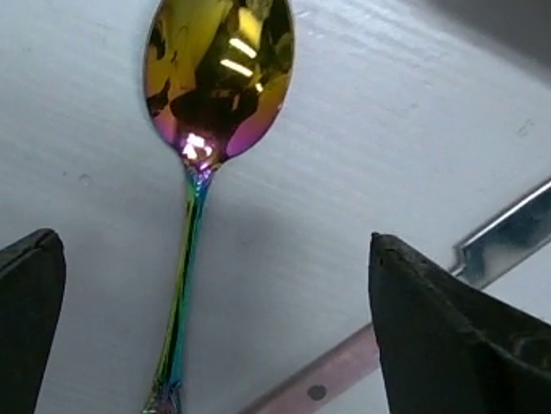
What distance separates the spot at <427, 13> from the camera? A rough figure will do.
20 cm
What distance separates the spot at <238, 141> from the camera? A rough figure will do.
19 cm
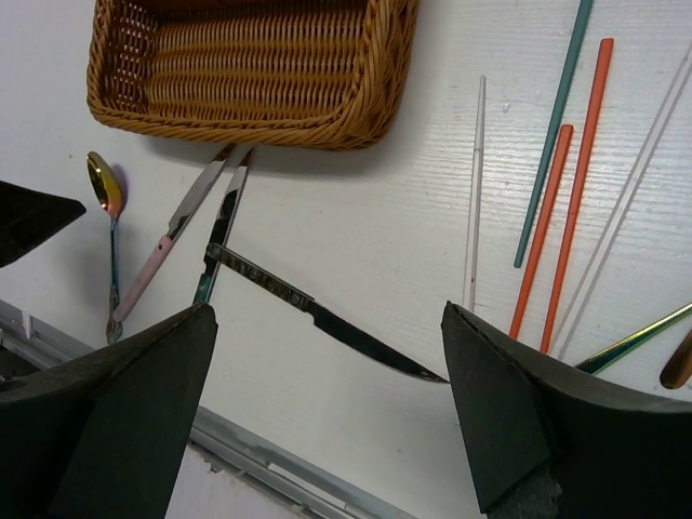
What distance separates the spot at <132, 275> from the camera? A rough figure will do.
44 cm
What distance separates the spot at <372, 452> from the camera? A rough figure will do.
31 cm
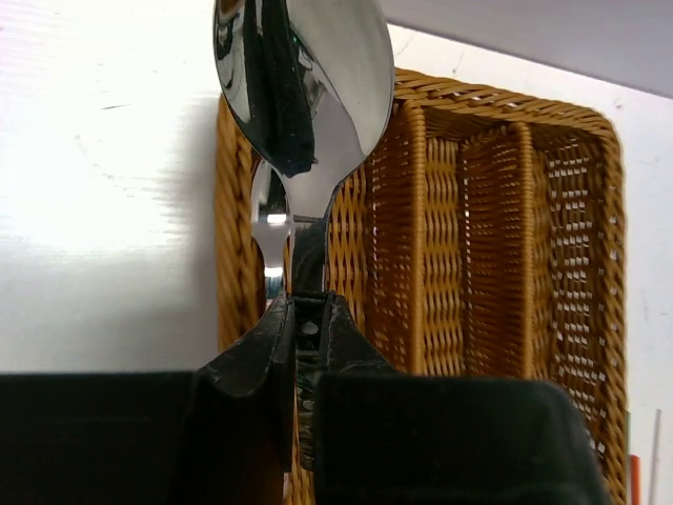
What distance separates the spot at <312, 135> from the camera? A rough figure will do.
11 cm
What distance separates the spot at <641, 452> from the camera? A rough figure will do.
42 cm
